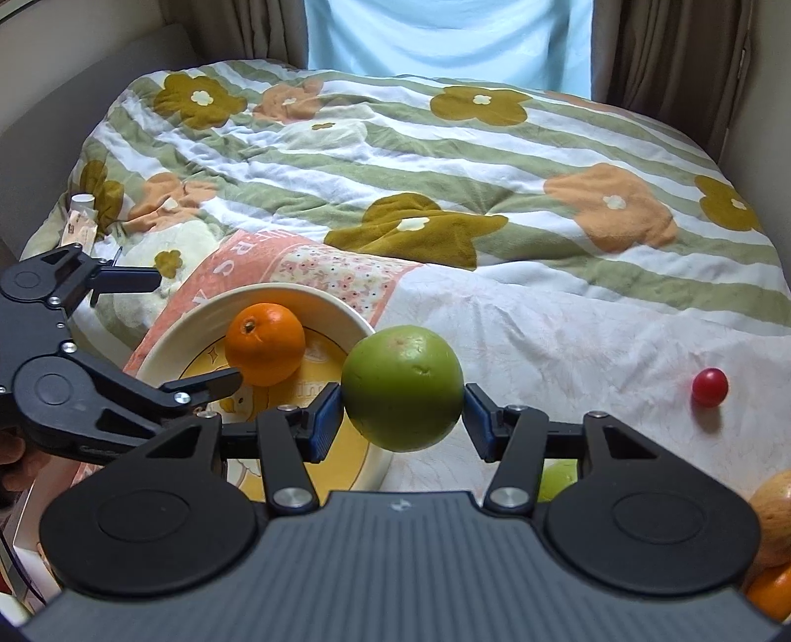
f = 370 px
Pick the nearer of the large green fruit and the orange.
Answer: large green fruit
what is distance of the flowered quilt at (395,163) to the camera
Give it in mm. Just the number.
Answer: 745
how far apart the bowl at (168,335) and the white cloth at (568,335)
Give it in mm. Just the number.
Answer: 305
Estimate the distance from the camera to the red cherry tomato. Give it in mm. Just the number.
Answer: 198
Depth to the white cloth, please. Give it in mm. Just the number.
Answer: 256
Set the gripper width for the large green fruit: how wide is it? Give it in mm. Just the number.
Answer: 43
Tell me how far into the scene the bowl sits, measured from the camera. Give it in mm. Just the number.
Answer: 244
